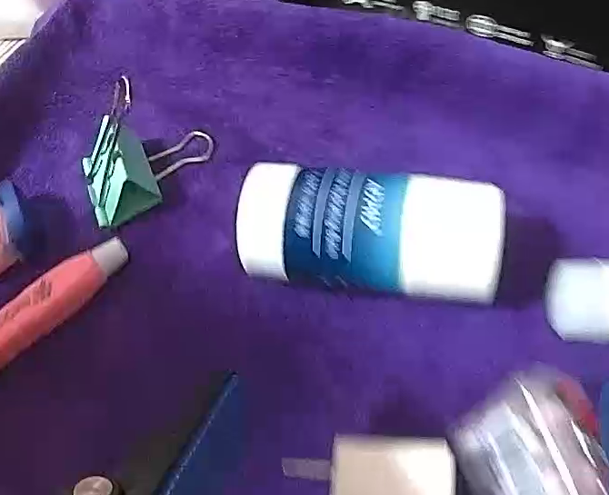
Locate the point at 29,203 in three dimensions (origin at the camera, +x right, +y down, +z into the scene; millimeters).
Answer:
(-121, -18, 222)

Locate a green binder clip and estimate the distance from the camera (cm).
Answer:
(123, 174), 19.7 cm

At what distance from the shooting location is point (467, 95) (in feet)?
0.643

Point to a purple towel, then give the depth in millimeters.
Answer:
(414,88), 206 millimeters

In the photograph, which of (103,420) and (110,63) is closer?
(103,420)

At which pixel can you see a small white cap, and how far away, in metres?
(600, 301), 0.143 metres

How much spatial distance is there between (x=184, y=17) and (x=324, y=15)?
70 mm

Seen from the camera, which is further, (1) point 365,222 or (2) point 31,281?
(2) point 31,281

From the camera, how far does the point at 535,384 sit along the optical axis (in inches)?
4.71

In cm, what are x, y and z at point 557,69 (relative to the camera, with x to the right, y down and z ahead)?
(8.8, -6.4, 17.7)

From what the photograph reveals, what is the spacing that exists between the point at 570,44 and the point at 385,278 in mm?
142

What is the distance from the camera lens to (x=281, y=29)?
0.724 feet

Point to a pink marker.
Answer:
(32, 311)

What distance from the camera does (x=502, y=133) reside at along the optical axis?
194 mm

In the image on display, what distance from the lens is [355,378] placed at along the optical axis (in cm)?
16.4

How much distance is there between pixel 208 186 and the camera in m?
0.213

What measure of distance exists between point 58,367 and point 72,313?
0.020 metres

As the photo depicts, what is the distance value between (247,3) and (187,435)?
189 millimetres

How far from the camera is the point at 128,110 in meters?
0.244

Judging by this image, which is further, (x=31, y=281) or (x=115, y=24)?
(x=115, y=24)

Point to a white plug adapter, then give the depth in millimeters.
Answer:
(395, 494), 121 millimeters

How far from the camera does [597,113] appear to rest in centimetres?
17.3
